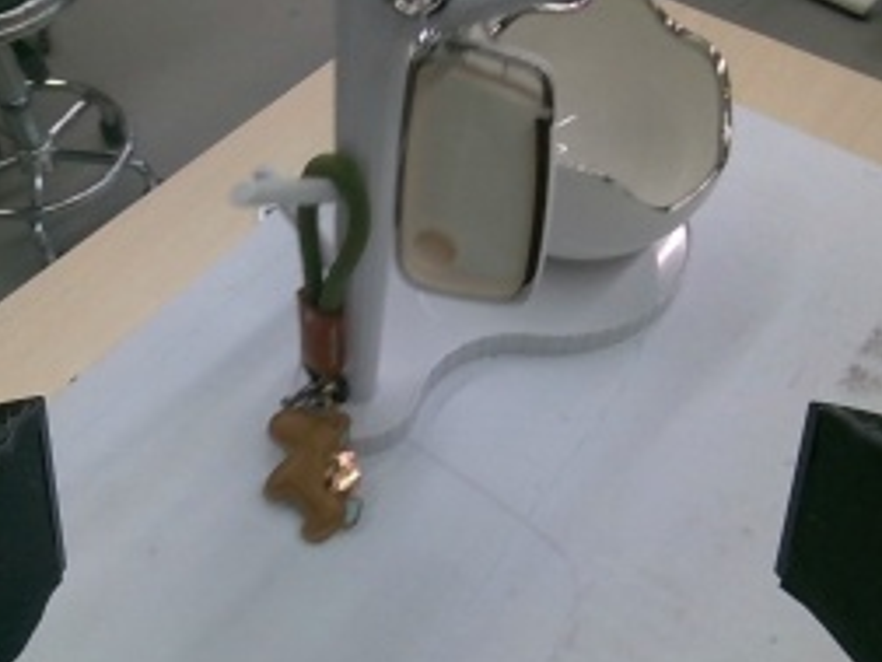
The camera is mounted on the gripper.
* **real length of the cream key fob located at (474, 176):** 63mm
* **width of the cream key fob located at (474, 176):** 37mm
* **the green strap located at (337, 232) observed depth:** 245mm
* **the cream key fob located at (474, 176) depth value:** 195mm
